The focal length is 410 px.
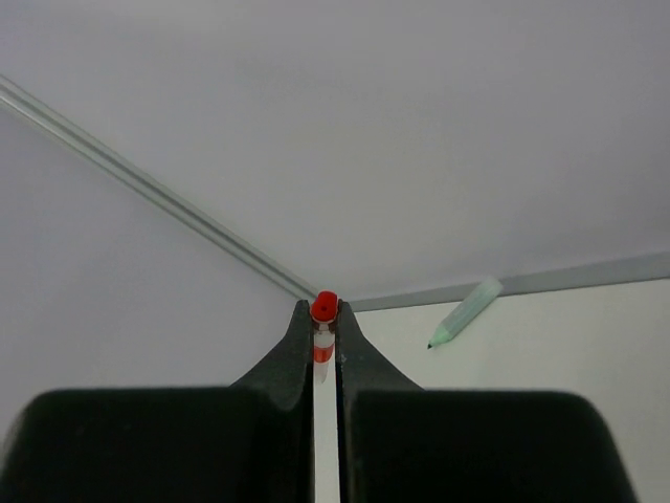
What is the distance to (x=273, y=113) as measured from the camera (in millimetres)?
392

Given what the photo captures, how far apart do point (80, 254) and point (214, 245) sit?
21.1cm

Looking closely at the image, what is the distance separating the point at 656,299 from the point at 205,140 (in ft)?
1.535

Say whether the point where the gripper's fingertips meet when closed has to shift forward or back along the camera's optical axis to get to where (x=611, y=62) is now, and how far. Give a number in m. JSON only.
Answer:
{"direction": "forward", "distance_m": 0.070}

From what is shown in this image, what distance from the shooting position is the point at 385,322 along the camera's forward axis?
1.862 ft

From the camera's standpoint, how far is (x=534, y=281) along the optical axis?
0.401m

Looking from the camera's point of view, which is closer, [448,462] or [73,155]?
[448,462]

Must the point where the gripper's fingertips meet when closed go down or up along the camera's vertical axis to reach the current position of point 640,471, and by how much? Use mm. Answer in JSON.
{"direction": "down", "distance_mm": 102}

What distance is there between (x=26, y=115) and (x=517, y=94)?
0.695 metres

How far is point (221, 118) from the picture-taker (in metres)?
0.441

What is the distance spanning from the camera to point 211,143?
1.625ft

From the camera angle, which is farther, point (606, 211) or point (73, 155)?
point (73, 155)

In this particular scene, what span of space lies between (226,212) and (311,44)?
0.407 metres

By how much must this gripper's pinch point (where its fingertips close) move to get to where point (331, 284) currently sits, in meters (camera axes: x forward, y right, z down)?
(0.578, -0.001, 0.036)

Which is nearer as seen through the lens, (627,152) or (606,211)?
(627,152)

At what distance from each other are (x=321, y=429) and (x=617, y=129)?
26.6cm

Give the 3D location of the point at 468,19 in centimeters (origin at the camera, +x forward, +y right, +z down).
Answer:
(23.5, 7.8, -13.5)

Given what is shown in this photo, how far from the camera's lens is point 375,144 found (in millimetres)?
363

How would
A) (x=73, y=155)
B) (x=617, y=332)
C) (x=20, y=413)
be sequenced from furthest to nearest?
(x=73, y=155), (x=20, y=413), (x=617, y=332)

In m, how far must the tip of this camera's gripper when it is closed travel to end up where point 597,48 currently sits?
0.205

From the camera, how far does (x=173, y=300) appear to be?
0.698 metres

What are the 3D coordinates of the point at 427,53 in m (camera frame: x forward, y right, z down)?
(0.265, 0.062, -0.129)

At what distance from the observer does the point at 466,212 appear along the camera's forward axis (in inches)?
15.18

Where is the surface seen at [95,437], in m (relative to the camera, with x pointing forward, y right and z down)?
(0.032, -0.019, 0.015)

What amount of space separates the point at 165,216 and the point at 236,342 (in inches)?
10.01

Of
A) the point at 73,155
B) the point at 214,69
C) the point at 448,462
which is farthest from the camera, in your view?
the point at 73,155

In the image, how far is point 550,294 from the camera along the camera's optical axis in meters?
0.356
